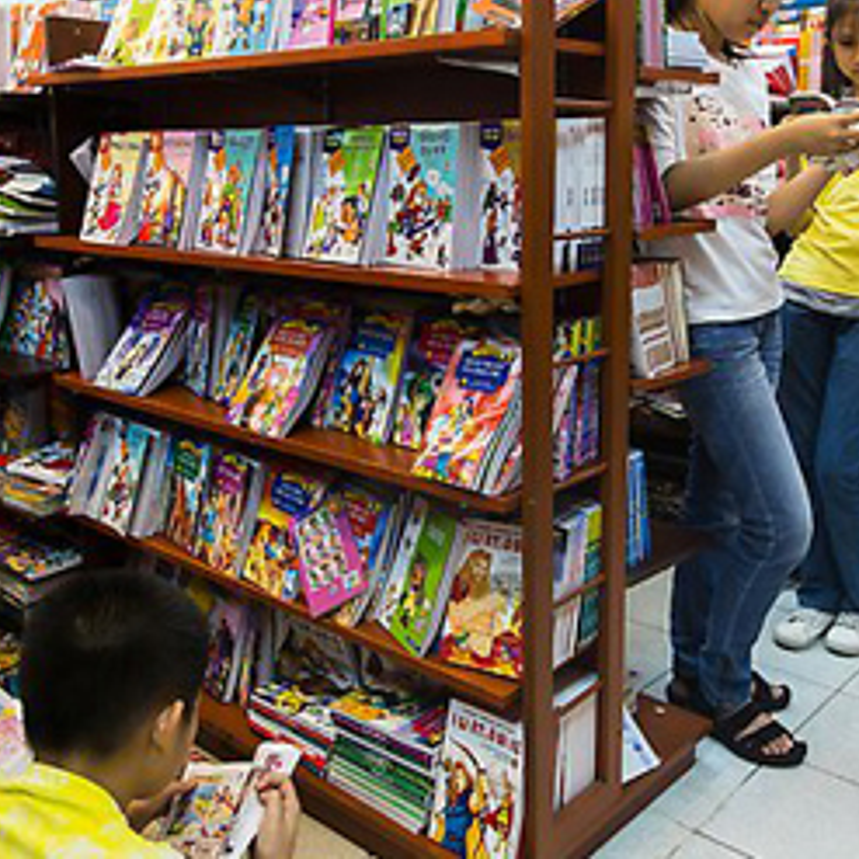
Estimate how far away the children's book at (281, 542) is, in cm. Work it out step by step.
Opposite edges: (298, 470), (268, 593)
Actual span ≈ 28.0 cm
Apparent span = √((298 − 268)² + (593 − 470)²) = 127 px
Focal length ≈ 1000 px
Distance from the camera = focal length × actual span / apparent span = 1000 × 28.0 / 127 = 220.5 cm
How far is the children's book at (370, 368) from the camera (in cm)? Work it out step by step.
Opposite edges: (378, 310), (350, 434)
Actual span ≈ 26.8 cm
Apparent span = √((378 − 350)² + (434 − 310)²) = 127 px
Distance from the camera = focal length × actual span / apparent span = 1000 × 26.8 / 127 = 211.0 cm
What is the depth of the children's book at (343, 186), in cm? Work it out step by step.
Opposite edges: (351, 128), (332, 262)
Actual span ≈ 27.2 cm
Apparent span = √((351 − 332)² + (262 − 128)²) = 135 px
Distance from the camera = focal length × actual span / apparent span = 1000 × 27.2 / 135 = 201.5 cm
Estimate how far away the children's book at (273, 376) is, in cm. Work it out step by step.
Opposite edges: (316, 318), (253, 433)
Actual span ≈ 28.4 cm
Apparent span = √((316 − 253)² + (433 − 318)²) = 131 px
Distance from the camera = focal length × actual span / apparent span = 1000 × 28.4 / 131 = 216.8 cm
